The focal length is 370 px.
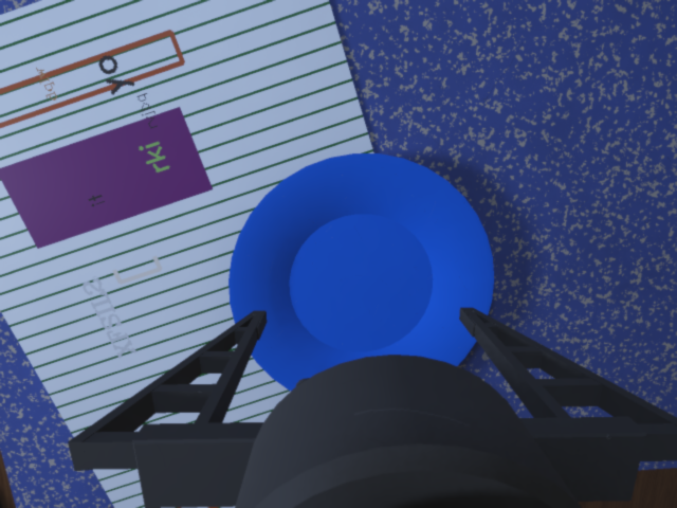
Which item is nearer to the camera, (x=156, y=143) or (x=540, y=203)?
(x=156, y=143)

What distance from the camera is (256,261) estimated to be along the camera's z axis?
233 millimetres

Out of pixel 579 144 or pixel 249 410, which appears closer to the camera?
pixel 579 144

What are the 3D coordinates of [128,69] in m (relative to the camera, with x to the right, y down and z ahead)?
(-0.123, -0.108, 0.216)

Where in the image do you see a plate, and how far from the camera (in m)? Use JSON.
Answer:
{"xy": [360, 266], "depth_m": 0.245}

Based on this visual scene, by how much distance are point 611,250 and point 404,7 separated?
0.213m

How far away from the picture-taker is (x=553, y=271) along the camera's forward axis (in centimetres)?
26.0

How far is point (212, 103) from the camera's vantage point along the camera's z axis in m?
0.222

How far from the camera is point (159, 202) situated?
0.765 feet

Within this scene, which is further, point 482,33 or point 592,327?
point 592,327

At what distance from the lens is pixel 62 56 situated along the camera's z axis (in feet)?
0.697

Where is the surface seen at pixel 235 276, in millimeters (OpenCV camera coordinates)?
(-65, 14, 232)

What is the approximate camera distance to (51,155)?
0.734ft

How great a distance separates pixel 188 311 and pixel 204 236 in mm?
53

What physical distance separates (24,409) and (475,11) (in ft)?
1.309

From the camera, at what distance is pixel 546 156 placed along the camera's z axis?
242 mm

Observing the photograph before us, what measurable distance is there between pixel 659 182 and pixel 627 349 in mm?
123

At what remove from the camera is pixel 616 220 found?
254 mm
